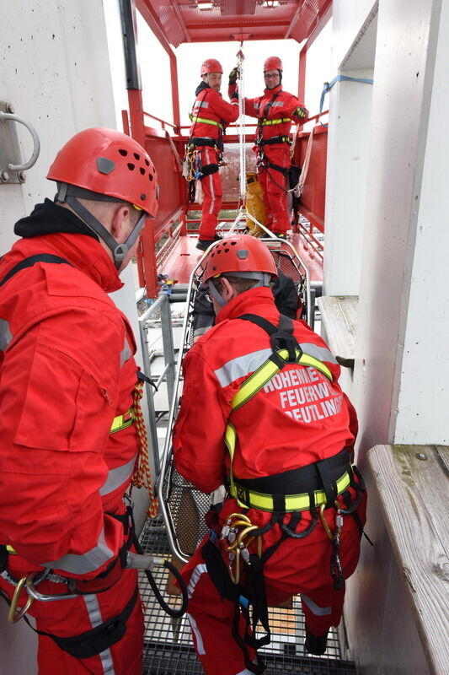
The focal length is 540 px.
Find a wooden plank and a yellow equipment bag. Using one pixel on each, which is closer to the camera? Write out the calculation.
Wooden plank: pixel (340, 326), depth ≈ 276.1 cm
Yellow equipment bag: pixel (254, 205), depth ≈ 487.4 cm
Depths: 276.1 < 487.4
Answer: wooden plank
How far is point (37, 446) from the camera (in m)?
1.344
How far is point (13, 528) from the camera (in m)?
1.372
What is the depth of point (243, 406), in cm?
181.8
